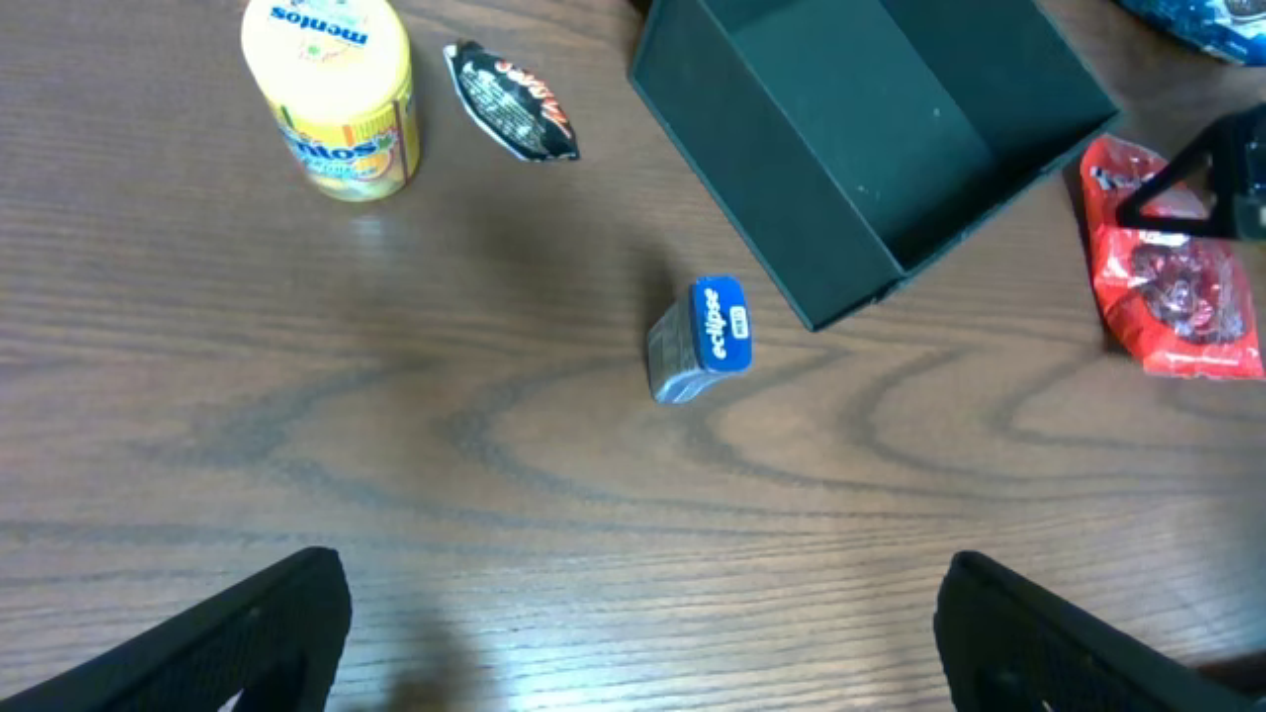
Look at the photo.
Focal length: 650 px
**Question:** What would a ruler say the black snack packet at (507, 97) is, lengthwise? Answer in cm.
**Answer:** 8.4

**Question:** nearer the camera? the black snack packet at (507, 97) or the lid at (323, 46)
**Answer:** lid

**Question:** Would you mind estimating how wide the black snack packet at (507, 97) is? Answer in cm.
**Answer:** 3.6

